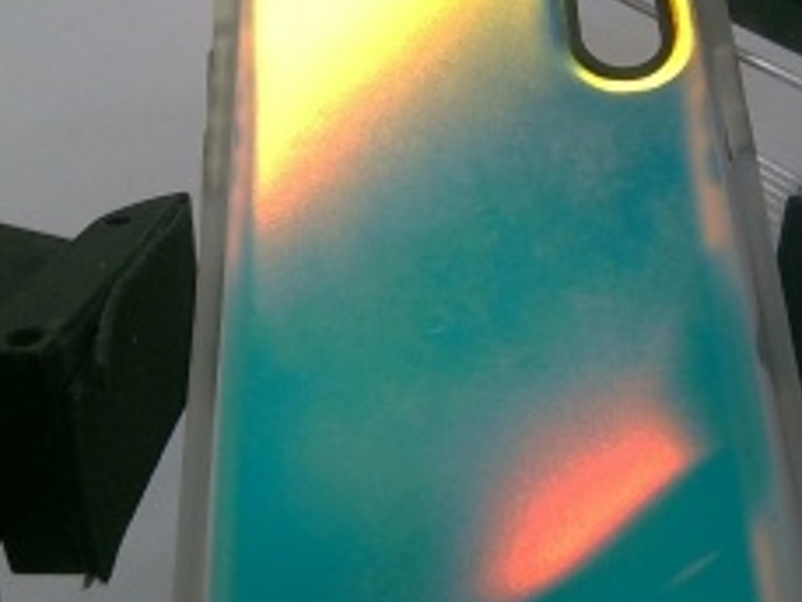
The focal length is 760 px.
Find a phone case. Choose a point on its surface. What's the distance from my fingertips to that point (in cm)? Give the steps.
Where the fingertips would meet: pixel (474, 244), depth ≈ 11.2 cm
Phone case: pixel (502, 470), depth ≈ 8.1 cm
Ahead = object depth - fingertip depth = 8.1 - 11.2 = -3.1 cm
Right of the fingertips ≈ 0.0 cm
Down from the fingertips ≈ 2.4 cm
Straight-line distance = √(ahead² + right² + down²) = √((-3.1)² + 0.0² + 2.4²) = 3.9 cm
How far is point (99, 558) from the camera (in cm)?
7.4
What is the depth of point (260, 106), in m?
0.096
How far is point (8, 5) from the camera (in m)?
0.341
